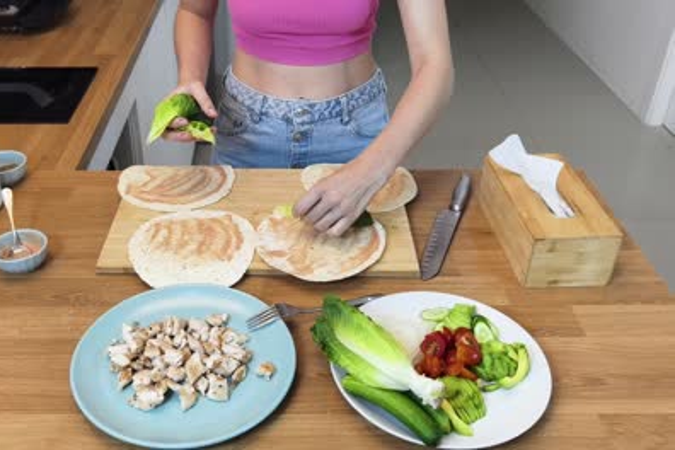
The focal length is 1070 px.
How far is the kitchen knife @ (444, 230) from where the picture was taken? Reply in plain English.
The distance from the camera to the kitchen knife @ (444, 230) is 1.663 meters.
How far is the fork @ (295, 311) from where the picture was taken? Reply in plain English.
The distance from the camera to the fork @ (295, 311) is 1.499 meters.
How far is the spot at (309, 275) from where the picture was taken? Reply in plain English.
The distance from the camera to the spot at (309, 275) is 1.564 meters.
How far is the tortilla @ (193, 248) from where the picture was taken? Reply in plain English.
The distance from the camera to the tortilla @ (193, 248) is 1.632 meters.
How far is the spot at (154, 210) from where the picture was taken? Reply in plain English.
The distance from the camera to the spot at (154, 210) is 1.726 meters.
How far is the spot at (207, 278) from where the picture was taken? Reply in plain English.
The distance from the camera to the spot at (207, 278) is 1.575 meters.
